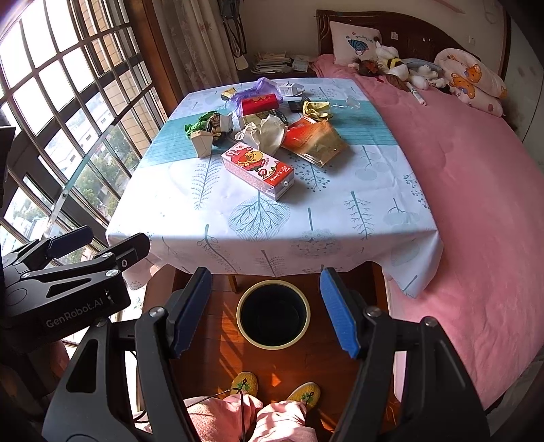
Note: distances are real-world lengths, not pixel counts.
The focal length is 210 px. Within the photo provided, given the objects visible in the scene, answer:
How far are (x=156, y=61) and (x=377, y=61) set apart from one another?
4.347 ft

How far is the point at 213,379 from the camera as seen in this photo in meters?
0.675

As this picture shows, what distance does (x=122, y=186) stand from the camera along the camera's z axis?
0.709 m

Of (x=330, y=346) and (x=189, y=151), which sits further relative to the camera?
(x=330, y=346)

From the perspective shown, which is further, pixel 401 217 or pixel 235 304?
pixel 235 304

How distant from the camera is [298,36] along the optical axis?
1.172 metres

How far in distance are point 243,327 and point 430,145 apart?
0.947m

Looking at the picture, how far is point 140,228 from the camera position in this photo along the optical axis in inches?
14.05

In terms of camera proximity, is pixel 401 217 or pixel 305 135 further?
pixel 305 135

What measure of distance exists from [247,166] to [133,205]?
0.901 ft

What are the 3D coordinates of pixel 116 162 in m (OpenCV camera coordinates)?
(-0.599, -0.199, 0.654)

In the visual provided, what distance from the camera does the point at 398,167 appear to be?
0.358 m

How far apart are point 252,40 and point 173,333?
1.718 metres

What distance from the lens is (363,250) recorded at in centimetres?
31.9

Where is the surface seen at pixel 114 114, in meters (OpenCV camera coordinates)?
(-0.614, -0.395, 0.604)

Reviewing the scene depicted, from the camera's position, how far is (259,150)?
384 mm

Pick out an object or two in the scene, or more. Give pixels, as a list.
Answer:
- bed [476,190]

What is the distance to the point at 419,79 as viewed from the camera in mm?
853
